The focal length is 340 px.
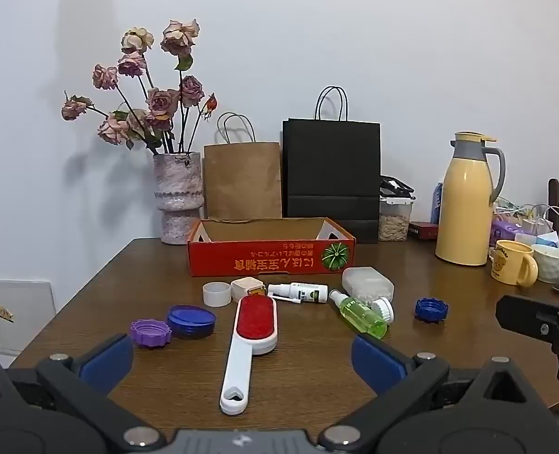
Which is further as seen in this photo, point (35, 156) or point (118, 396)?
point (35, 156)

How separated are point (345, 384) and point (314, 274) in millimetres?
343

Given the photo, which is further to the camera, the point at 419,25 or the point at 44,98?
the point at 419,25

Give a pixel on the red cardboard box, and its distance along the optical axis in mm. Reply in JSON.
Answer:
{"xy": [270, 250], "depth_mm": 647}

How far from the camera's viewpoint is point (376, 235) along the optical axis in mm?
912

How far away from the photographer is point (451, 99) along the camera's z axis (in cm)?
97.8

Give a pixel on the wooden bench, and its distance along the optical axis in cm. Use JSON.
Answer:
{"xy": [162, 267], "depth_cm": 69.0}

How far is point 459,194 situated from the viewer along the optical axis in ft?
2.351

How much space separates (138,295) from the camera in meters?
0.548

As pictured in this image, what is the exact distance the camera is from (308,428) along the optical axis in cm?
27.2

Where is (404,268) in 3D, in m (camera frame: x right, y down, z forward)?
(0.276, 0.086, 0.714)

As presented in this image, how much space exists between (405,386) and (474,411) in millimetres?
21

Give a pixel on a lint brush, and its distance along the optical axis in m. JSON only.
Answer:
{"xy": [251, 340], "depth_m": 0.380}

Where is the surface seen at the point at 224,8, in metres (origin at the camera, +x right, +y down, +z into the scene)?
(-0.141, -0.643, 0.848)

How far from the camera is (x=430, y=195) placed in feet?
3.406

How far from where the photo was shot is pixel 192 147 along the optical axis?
3.048ft

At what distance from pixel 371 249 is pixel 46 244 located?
0.991m

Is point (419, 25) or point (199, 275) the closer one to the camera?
point (199, 275)

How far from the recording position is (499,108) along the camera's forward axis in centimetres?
100.2

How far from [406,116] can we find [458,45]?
0.367 metres
